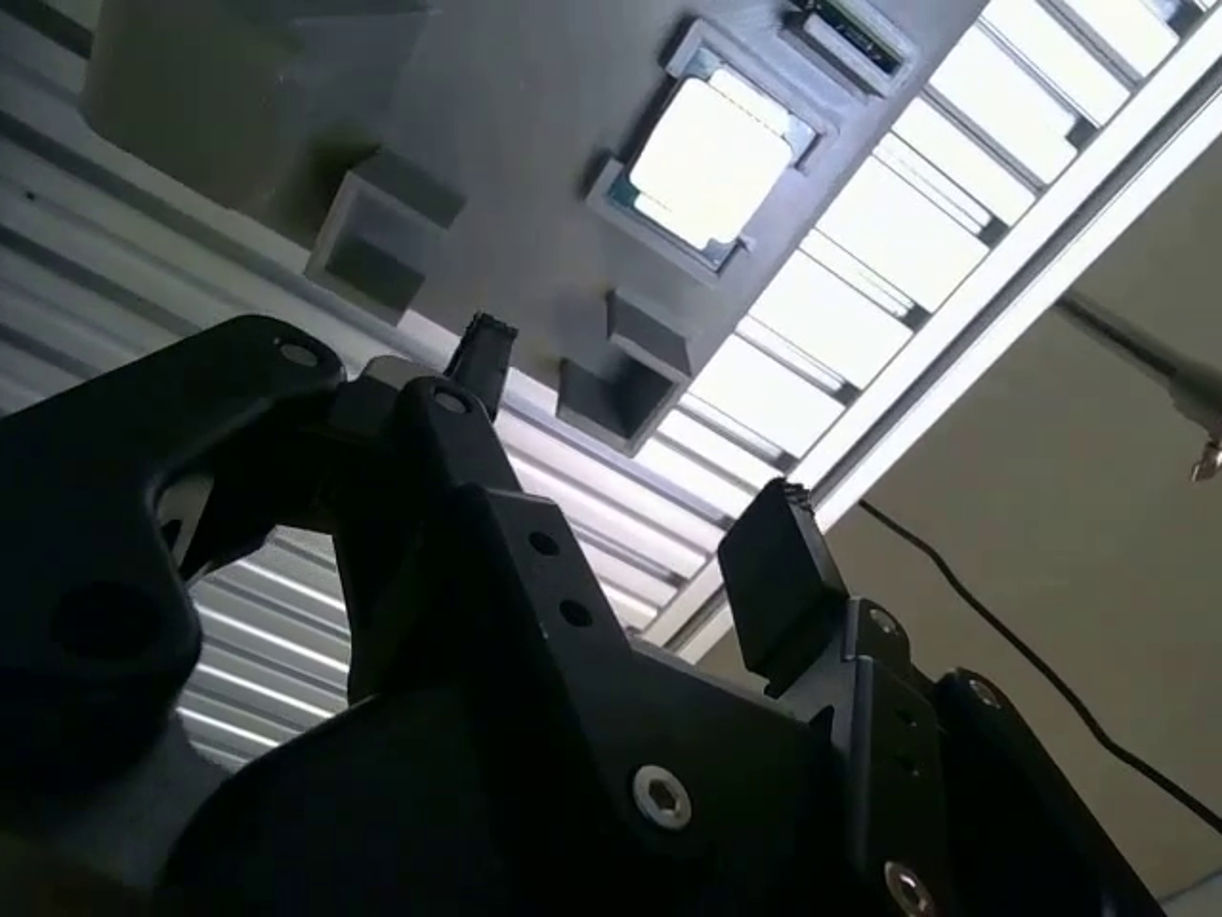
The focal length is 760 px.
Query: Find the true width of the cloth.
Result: cloth not found
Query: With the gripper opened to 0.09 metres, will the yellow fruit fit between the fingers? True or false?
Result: can't see any yellow fruit
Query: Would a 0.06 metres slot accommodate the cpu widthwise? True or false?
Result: true
